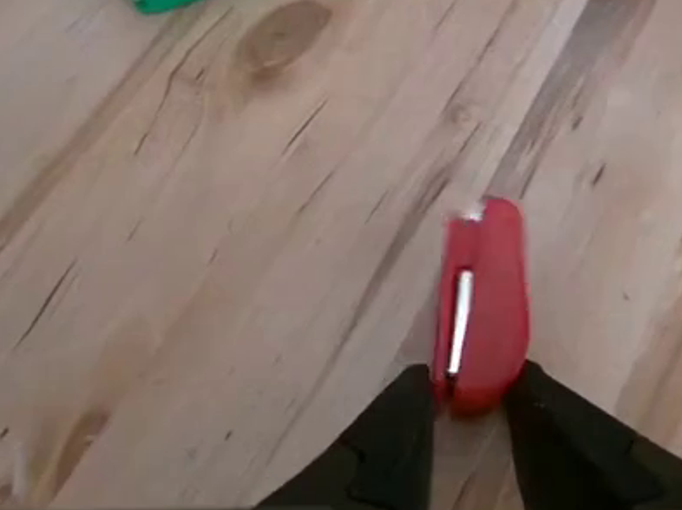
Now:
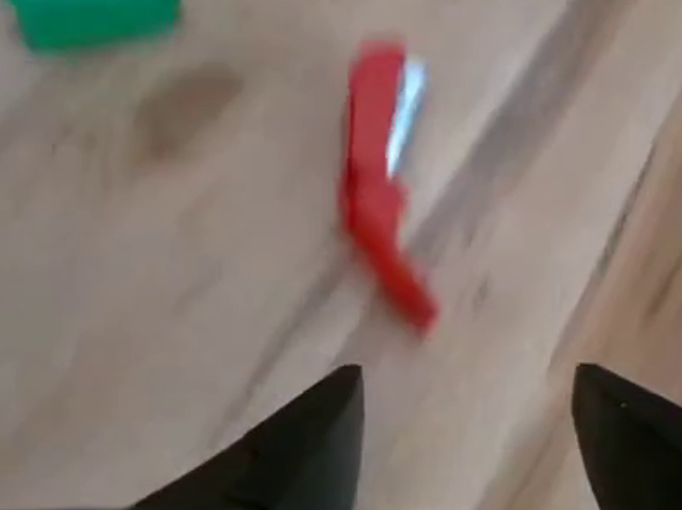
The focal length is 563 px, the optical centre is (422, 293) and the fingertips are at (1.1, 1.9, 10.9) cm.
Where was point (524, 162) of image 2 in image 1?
[630, 36]
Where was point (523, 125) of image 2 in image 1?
[621, 3]
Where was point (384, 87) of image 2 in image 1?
out of view
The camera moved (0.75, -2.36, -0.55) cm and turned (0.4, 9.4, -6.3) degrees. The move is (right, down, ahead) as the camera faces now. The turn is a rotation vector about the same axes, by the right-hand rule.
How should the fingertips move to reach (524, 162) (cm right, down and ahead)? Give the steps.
Match in image 1: (630, 36)
Lens distortion: small
Corrected for the turn = (630, 36) rotated by (-0.4, -9.4, 6.3) degrees = (555, 71)
Parallax in y = 71 − 162 = -91 px
Pixels from centre = 71 − 293 = -222 px
Depth = (focal length × move down − pixels from centre × move ahead) / parallax = (563 × (-2.36) − (-222) × (-0.55)) / (-91) = (-1328.68 − 122.1) / (-91) = -1450.78 / (-91) = 15.9 cm
Right of the camera = (x − centre x) × depth / focal length = (524 − 422) × 15.9 / 563 = 2.9 cm
Down from the camera = (y − centre y) × depth / focal length = (162 − 293) × 15.9 / 563 = -3.7 cm
Offset = (right, down, depth) − fingertips = (2.9, -3.7, 15.9) − (1.1, 1.9, 10.9) = (1.8, -5.6, 5.0) cm
Between the fingers? no
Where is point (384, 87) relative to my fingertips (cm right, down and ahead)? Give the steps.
Match in image 1: out of view, so can't triangulate
Depth ≈ 14.6 cm
Right of the camera = (x − centre x) × depth / focal length = (384 − 422) × 14.6 / 563 = -1.0 cm
Down from the camera = (y − centre y) × depth / focal length = (87 − 293) × 14.6 / 563 = -5.3 cm
Offset = (right, down, depth) − fingertips = (-1.0, -5.3, 14.6) − (1.1, 1.9, 10.9) = (-2.1, -7.2, 3.7) cm
Between the fingers? no
